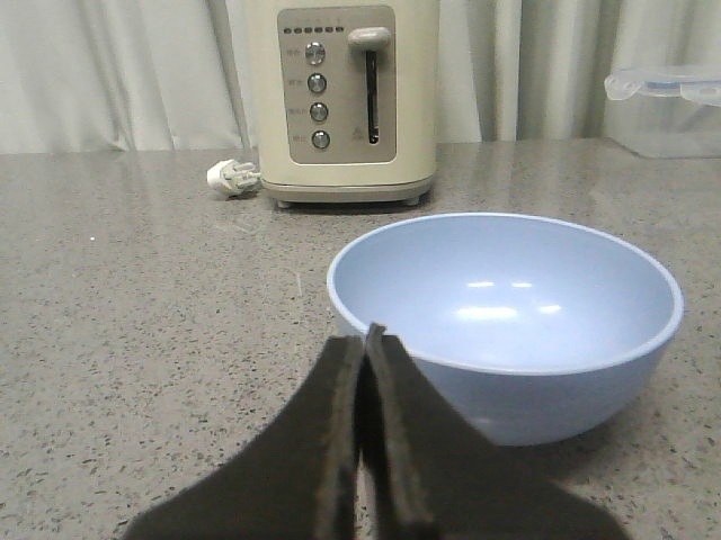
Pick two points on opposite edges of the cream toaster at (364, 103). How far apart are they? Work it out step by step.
Real span ≈ 13.9 cm
Edges: (255, 103), (435, 103)
Apparent span = 435 - 255 = 180 px
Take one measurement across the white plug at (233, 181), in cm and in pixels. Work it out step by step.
Real span ≈ 3.3 cm
Edges: (230, 159), (235, 195)
Apparent span = √((235 - 230)² + (195 - 159)²) = 36 px
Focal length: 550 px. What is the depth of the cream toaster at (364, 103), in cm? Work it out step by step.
Depth = focal length · real span / apparent span = 550 · 13.9 / 180 = 42.5 cm
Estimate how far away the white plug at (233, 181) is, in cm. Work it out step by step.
Depth = focal length · real span / apparent span = 550 · 3.3 / 36 = 50.4 cm
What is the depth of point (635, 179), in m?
0.511
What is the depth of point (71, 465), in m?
0.212
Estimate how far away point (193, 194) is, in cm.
52.3
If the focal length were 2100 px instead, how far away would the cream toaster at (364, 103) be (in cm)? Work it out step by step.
Depth = focal length · real span / apparent span = 2100 · 13.9 / 180 = 162.2 cm
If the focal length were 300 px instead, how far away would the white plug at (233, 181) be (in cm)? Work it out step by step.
Depth = focal length · real span / apparent span = 300 · 3.3 / 36 = 27.5 cm
